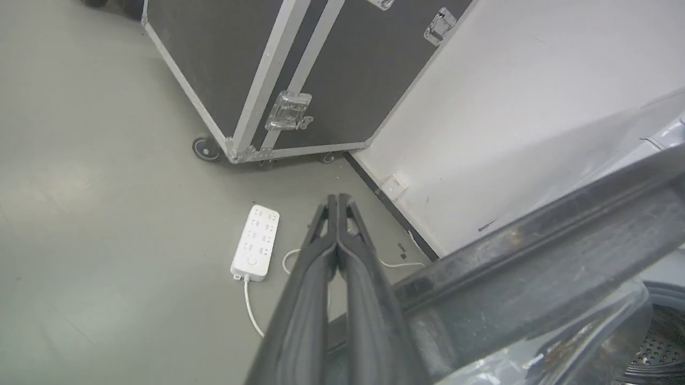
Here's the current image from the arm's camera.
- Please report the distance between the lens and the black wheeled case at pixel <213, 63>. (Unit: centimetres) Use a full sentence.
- The black wheeled case at pixel <213, 63> is at a depth of 84.4 centimetres.
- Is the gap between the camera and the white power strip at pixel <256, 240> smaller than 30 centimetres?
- No
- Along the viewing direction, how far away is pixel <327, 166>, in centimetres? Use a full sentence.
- The depth of pixel <327, 166> is 133.6 centimetres.
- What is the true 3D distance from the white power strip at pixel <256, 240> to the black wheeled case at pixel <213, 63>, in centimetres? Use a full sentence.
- The distance of the white power strip at pixel <256, 240> from the black wheeled case at pixel <213, 63> is about 58.8 centimetres.
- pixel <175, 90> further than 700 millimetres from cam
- Yes
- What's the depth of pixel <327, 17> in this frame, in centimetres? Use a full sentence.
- Pixel <327, 17> lies at roughly 68.1 centimetres from the camera.
